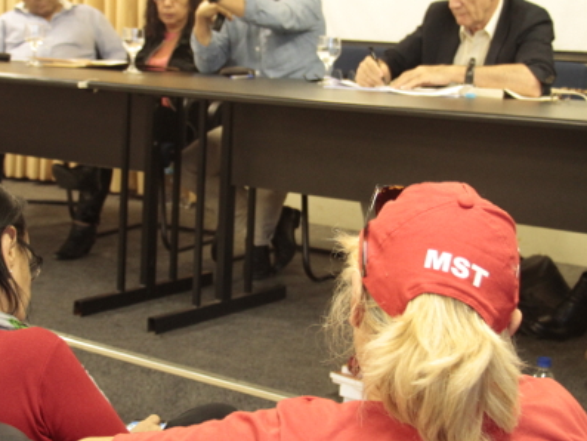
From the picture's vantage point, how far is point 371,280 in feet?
2.42

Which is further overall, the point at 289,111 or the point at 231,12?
the point at 231,12

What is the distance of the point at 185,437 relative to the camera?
684 millimetres

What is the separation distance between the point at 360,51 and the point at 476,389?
3273 millimetres

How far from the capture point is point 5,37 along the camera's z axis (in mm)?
4367

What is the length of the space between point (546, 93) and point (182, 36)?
161 cm

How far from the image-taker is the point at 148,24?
13.2ft

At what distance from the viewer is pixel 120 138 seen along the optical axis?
116 inches

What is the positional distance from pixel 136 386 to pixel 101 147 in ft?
3.29

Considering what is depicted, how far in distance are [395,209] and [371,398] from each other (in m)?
0.15

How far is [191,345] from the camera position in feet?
8.38

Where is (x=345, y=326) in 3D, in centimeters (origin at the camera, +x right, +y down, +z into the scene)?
(5, 10, 88)

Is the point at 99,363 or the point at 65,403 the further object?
the point at 99,363

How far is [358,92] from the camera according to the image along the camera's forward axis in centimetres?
261

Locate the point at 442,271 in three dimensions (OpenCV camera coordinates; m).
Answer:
(0.11, 0.04, 0.69)

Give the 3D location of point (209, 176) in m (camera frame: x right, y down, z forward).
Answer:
(-0.32, -0.17, 3.56)

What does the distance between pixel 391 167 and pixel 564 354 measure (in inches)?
27.7

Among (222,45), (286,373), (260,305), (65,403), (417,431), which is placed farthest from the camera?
(222,45)

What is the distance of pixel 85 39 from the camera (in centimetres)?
425

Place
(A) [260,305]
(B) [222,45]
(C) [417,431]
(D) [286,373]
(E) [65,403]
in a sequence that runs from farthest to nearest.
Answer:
(B) [222,45]
(A) [260,305]
(D) [286,373]
(E) [65,403]
(C) [417,431]

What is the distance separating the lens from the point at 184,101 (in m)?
3.24

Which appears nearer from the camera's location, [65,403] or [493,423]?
[493,423]

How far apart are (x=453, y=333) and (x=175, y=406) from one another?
63.9 inches
